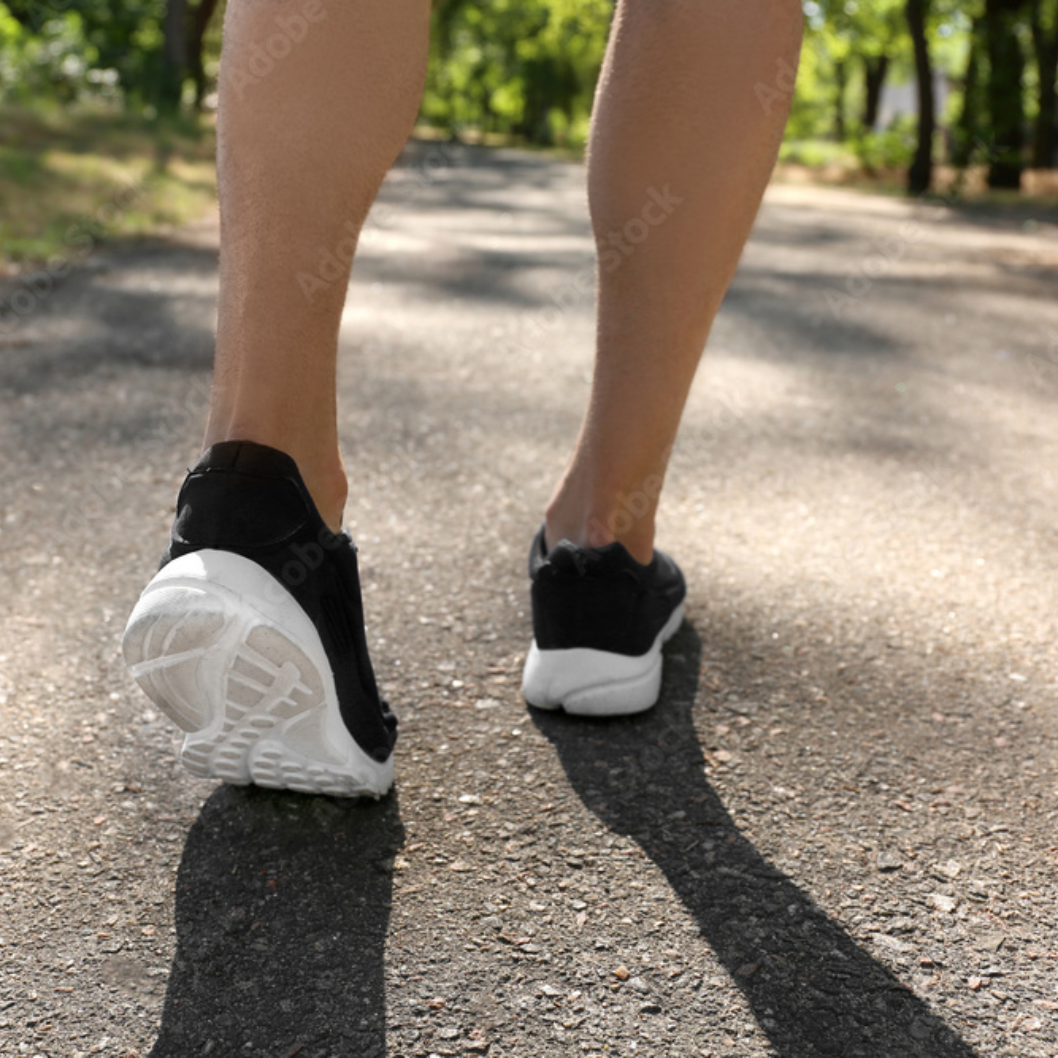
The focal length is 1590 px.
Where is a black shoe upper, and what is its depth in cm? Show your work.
Position in the image: (292, 555)
Edge pixels: (210, 448), (397, 736)
Span in pixels = sqrt((397 - 210)**2 + (736 - 448)**2) = 343 px
True span ~ 18.1 cm
Depth = focal length * true span / span in pixels = 1590 * 18.1 / 343 = 83.9 cm
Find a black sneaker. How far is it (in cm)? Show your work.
Position in the image: (262, 635)
Edge pixels: (208, 451), (306, 790)
Span in pixels = sqrt((306 - 208)**2 + (790 - 451)**2) = 353 px
True span ~ 18.4 cm
Depth = focal length * true span / span in pixels = 1590 * 18.4 / 353 = 82.9 cm
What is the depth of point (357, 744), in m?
0.88
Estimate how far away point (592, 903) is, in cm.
83.9
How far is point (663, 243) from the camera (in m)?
0.94
